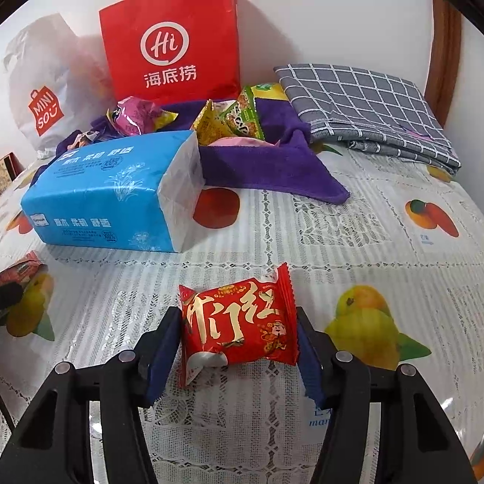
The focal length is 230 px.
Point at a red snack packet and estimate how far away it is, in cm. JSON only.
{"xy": [244, 321], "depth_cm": 10.1}
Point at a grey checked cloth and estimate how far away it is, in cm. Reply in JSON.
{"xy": [372, 111], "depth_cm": 28.3}
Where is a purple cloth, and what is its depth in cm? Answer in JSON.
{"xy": [289, 167], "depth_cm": 18.1}
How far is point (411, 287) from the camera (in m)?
0.128
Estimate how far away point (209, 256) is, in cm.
15.5
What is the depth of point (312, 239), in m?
0.161
